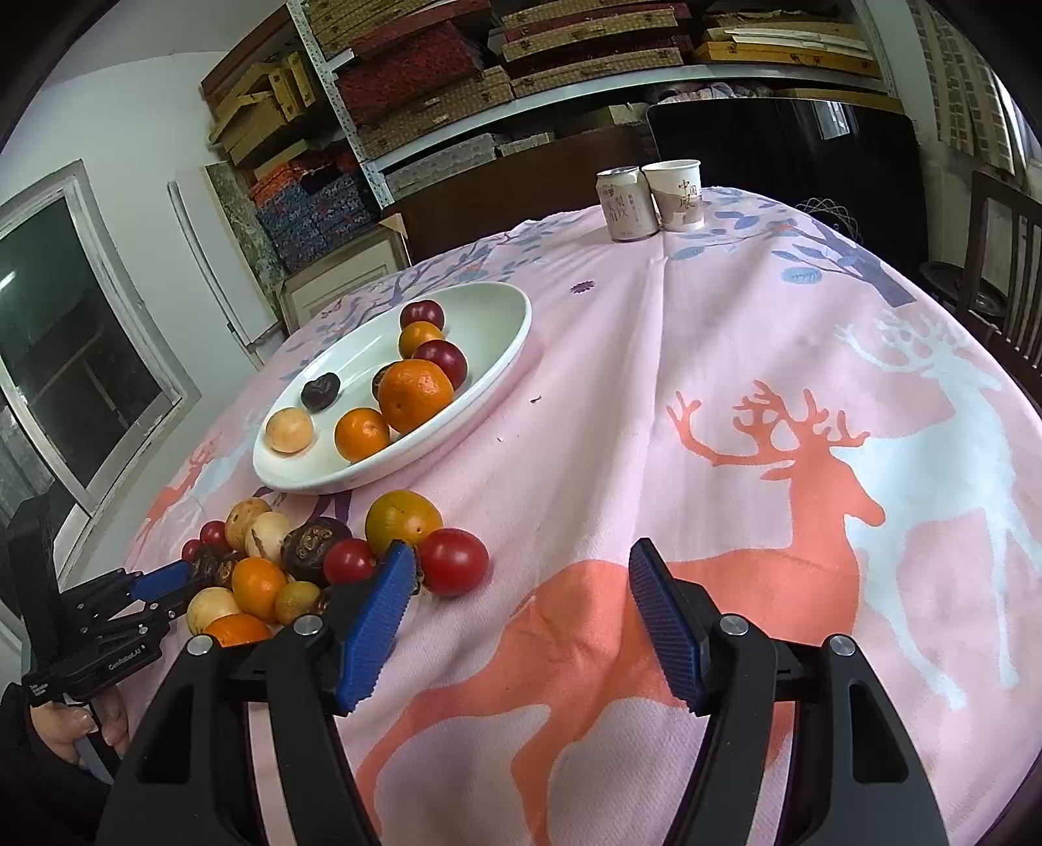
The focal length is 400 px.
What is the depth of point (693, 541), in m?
0.139
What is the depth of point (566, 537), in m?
0.156
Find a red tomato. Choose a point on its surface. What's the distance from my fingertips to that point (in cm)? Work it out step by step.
Where the fingertips would meet: at (527, 554), depth ≈ 12.9 cm
Red tomato: at (452, 560), depth ≈ 15.0 cm
Forward = object depth - fingertip depth = 15.0 - 12.9 = 2.1 cm
Right of the fingertips ≈ -2.9 cm
Down from the fingertips ≈ 0.9 cm
Distance = √(forward² + right² + down²) = √(2.1² + (-2.9)² + 0.9²) = 3.7 cm
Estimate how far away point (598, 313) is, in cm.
30.9
